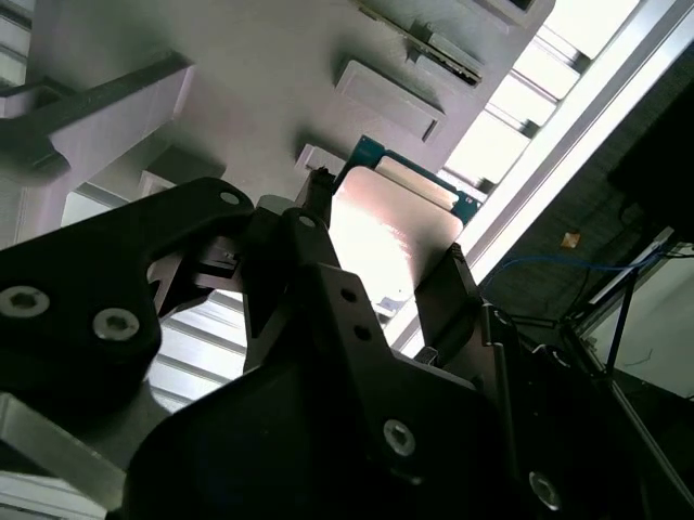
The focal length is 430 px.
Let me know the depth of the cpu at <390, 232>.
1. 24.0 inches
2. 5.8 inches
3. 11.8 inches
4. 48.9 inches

2. 5.8 inches

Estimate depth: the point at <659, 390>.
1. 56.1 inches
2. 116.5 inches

1. 56.1 inches

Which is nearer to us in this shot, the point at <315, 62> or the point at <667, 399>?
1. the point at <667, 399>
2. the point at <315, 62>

2. the point at <315, 62>

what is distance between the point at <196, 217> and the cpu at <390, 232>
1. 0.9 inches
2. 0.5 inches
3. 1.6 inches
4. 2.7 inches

4. 2.7 inches

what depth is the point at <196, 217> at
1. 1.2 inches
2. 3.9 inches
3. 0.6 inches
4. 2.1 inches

2. 3.9 inches

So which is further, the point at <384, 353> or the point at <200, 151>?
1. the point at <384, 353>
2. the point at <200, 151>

2. the point at <200, 151>

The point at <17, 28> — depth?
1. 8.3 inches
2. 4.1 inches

1. 8.3 inches

